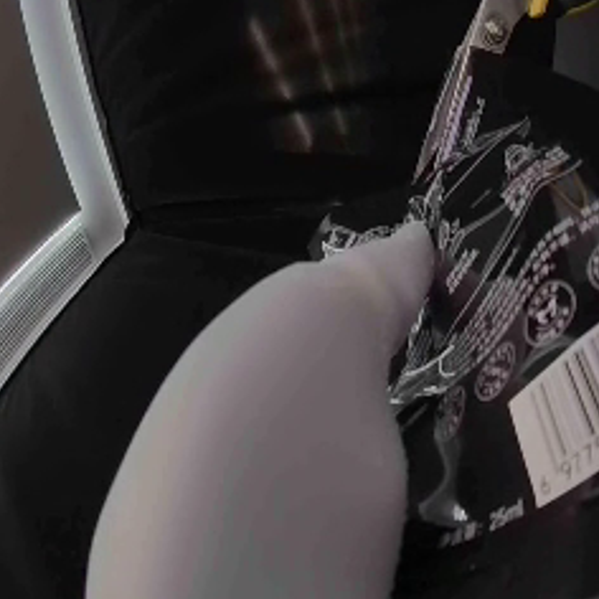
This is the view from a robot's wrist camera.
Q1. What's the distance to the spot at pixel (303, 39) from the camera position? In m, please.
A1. roughly 0.932 m

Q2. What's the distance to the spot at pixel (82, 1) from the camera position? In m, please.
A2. roughly 1.037 m

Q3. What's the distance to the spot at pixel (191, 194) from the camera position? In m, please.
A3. roughly 1.379 m

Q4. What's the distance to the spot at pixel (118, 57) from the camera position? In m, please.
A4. roughly 1.134 m

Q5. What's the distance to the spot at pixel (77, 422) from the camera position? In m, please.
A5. roughly 0.868 m

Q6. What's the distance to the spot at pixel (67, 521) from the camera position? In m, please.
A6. roughly 0.663 m

